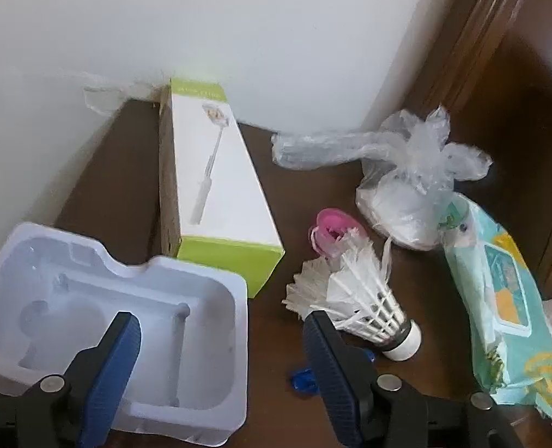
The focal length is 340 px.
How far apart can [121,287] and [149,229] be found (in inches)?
2.38

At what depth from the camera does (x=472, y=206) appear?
311 mm

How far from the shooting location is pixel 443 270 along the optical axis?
289 millimetres

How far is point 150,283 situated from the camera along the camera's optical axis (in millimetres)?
140

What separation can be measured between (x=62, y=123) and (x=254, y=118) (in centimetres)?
22.1

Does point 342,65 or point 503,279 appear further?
point 342,65

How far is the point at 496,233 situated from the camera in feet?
1.06

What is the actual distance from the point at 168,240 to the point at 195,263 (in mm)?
24

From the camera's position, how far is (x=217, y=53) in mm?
299

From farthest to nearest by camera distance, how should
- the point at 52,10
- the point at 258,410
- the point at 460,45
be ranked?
the point at 460,45 → the point at 52,10 → the point at 258,410

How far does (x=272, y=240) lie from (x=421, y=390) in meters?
0.14

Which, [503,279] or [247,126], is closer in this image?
[503,279]

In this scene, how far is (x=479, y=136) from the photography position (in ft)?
1.19

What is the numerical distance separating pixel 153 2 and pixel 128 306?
0.28m

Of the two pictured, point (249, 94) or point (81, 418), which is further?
point (249, 94)

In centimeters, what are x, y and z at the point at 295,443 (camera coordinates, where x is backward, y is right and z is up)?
(-13.1, 1.2, -10.0)

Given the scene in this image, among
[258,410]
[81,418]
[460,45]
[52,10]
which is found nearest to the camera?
[81,418]

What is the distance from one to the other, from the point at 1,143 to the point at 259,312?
387 mm

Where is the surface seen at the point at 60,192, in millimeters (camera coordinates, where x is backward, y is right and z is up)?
(-375, -282, 43)

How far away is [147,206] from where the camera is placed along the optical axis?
8.11 inches

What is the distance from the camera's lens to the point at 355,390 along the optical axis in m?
0.08

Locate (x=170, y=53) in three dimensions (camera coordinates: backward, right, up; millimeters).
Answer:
(-290, -99, 172)

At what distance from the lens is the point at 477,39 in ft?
0.88
